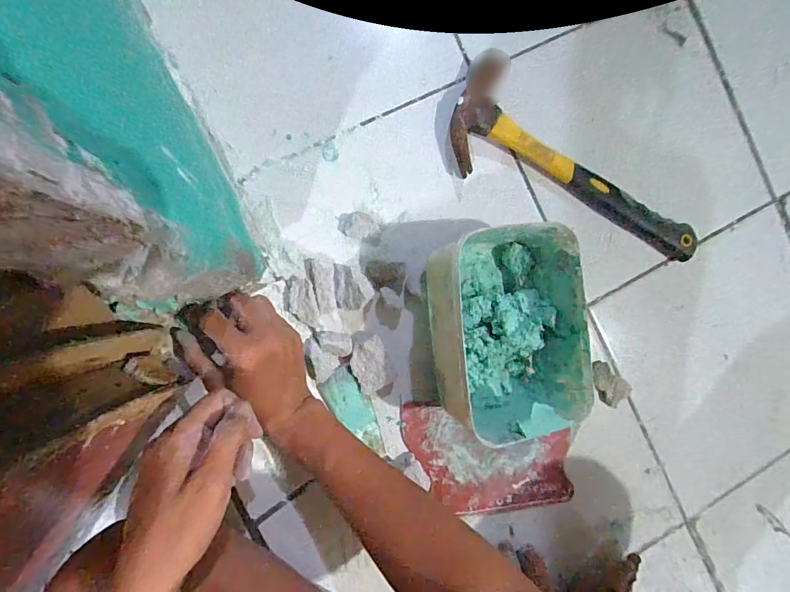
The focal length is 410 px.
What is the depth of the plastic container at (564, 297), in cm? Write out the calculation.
Opposite edges: (509, 224), (509, 442)
Real span parallel to the image plane: about 22.6 cm
Span in the image = 442 - 224 = 218 px
Depth = focal length * real span / span in the image = 410 * 22.6 / 218 = 42.5 cm
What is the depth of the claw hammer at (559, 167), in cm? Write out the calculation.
Opposite edges: (471, 62), (684, 262)
Real span parallel to the image plane: about 33.6 cm
Span in the image = sqrt((684 - 471)^2 + (262 - 62)^2) = 292 px
Depth = focal length * real span / span in the image = 410 * 33.6 / 292 = 47.2 cm
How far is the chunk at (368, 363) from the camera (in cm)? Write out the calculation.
Opposite edges: (364, 331), (369, 395)
Real span parallel to the image plane: about 6.7 cm
Span in the image = sqrt((369 - 364)^2 + (395 - 331)^2) = 64 px
Depth = focal length * real span / span in the image = 410 * 6.7 / 64 = 42.9 cm
